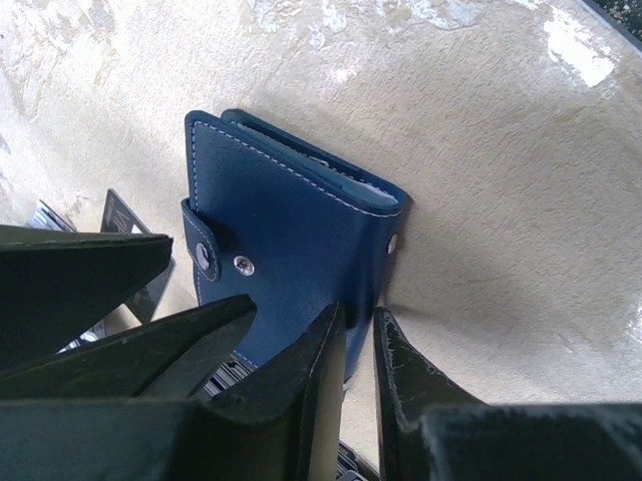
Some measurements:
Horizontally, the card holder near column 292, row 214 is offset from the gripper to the left.
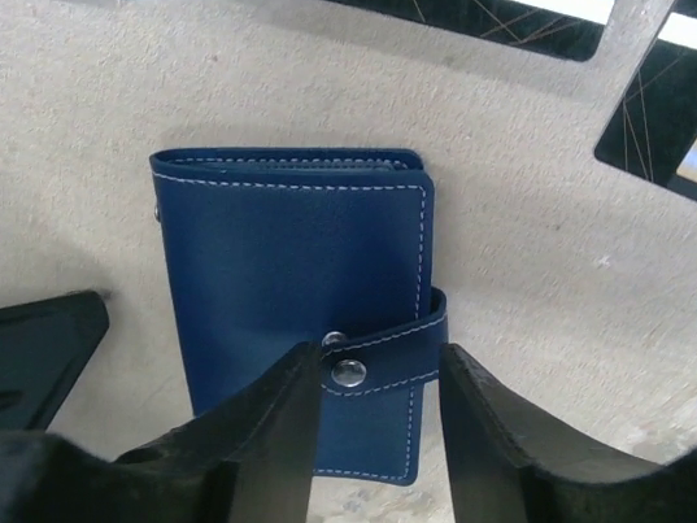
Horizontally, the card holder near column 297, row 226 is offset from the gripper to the left.
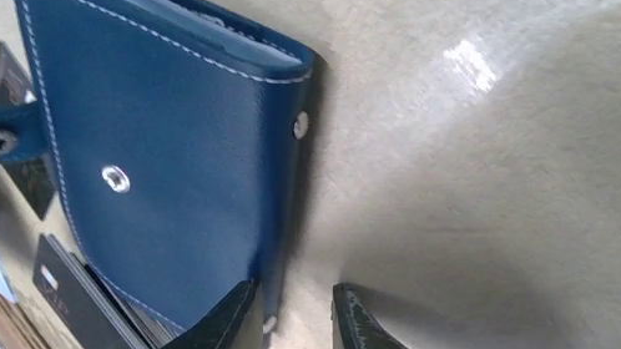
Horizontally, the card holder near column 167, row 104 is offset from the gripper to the left.
